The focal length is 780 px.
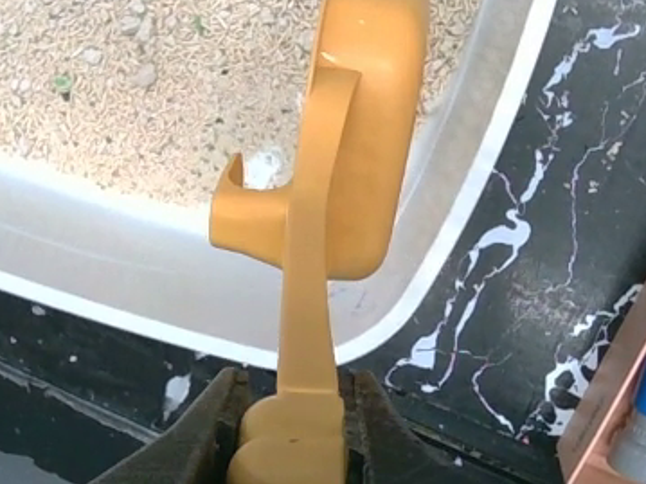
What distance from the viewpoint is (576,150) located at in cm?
37.0

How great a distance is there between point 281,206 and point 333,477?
9.3 cm

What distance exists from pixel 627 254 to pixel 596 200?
0.03m

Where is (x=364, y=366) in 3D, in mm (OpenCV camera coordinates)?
(22, 66, 412)

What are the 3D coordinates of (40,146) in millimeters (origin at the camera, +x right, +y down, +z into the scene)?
(-143, -48, 401)

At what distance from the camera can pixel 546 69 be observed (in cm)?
36.5

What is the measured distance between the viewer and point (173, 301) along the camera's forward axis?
0.35 metres

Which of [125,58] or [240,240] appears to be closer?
[240,240]

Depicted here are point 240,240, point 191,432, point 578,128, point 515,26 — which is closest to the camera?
point 191,432

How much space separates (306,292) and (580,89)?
0.26 meters

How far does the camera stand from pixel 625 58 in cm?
35.8

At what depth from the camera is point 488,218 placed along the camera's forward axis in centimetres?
38.4

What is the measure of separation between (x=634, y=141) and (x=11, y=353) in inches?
13.82

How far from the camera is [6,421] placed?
0.46m

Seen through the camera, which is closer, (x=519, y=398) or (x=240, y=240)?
(x=240, y=240)

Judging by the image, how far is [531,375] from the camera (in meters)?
0.40

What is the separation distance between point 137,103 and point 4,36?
72 mm

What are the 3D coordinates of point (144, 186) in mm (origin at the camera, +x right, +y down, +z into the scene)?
(-90, -28, 399)

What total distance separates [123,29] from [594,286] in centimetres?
25.9

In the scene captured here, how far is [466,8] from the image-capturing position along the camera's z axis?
35.1 centimetres

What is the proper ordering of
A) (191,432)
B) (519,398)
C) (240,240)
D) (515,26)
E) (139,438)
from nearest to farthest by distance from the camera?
(191,432), (240,240), (515,26), (519,398), (139,438)

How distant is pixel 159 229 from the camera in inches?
15.63
